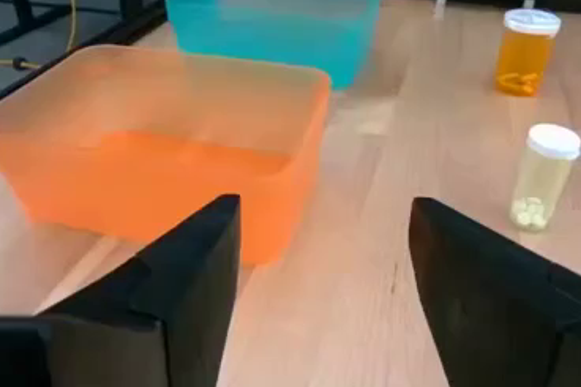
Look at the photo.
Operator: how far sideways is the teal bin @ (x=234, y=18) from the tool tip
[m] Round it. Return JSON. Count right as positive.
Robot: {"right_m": -0.05}
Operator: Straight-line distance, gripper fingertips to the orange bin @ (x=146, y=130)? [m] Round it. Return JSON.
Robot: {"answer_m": 0.30}
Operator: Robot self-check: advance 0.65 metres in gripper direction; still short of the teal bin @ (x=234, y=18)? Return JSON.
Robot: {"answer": false}
